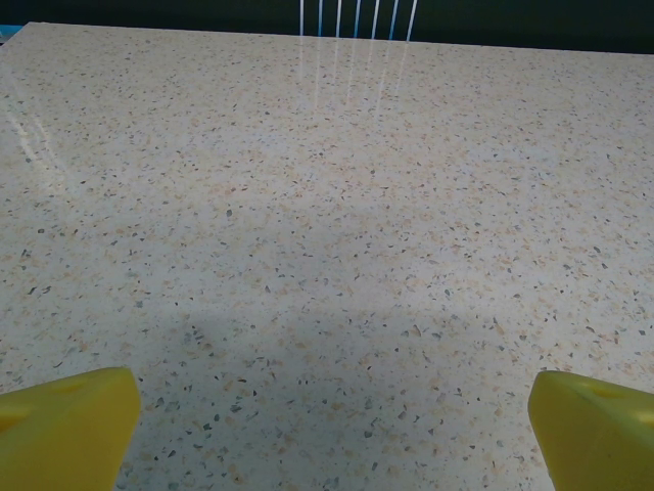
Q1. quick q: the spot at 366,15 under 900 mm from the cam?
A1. yes

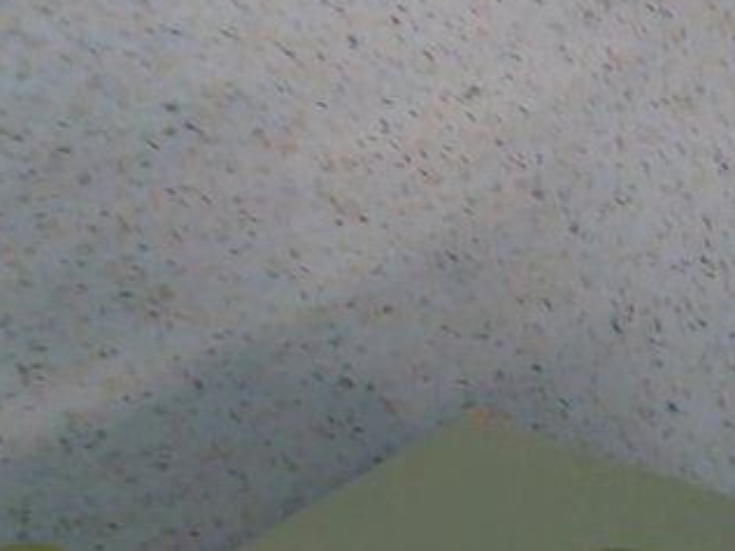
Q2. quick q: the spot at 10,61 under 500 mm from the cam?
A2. yes

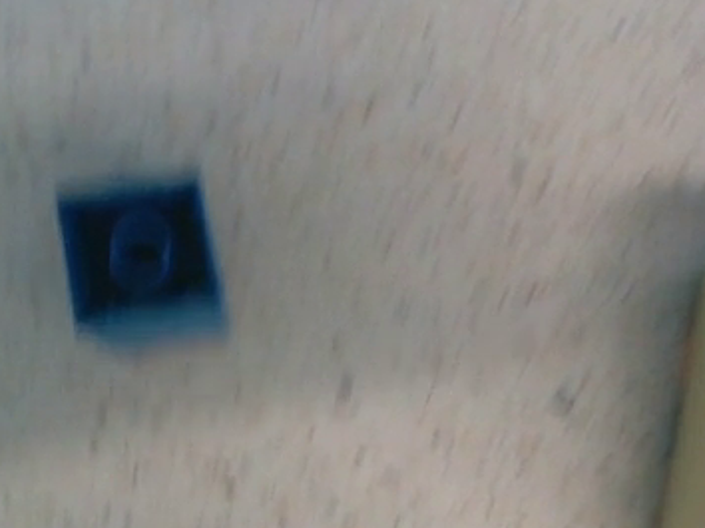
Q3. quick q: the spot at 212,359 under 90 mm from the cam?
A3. no

